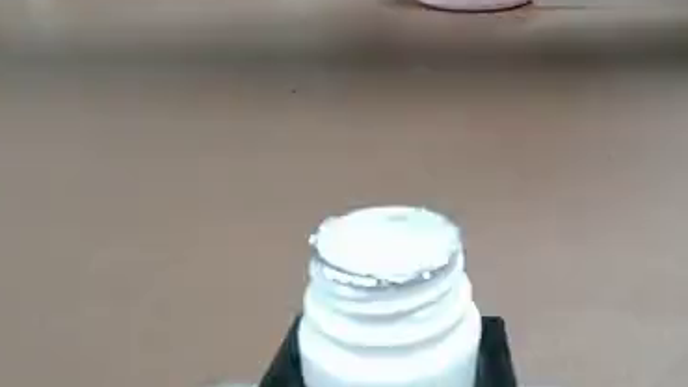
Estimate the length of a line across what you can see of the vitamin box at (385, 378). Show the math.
Actual size ≈ 2.9 cm
Edges: (304, 378), (475, 378)
Size in the image = 475 - 304 = 171 px
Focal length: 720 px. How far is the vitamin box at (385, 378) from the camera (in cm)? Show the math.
Depth = focal length × actual size / size in the image = 720 × 2.9 / 171 = 12.2 cm
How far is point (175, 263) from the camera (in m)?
0.23
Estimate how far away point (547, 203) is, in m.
0.27
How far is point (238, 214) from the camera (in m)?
0.26
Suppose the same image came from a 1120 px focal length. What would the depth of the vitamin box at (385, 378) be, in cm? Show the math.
Depth = focal length × actual size / size in the image = 1120 × 2.9 / 171 = 19.0 cm
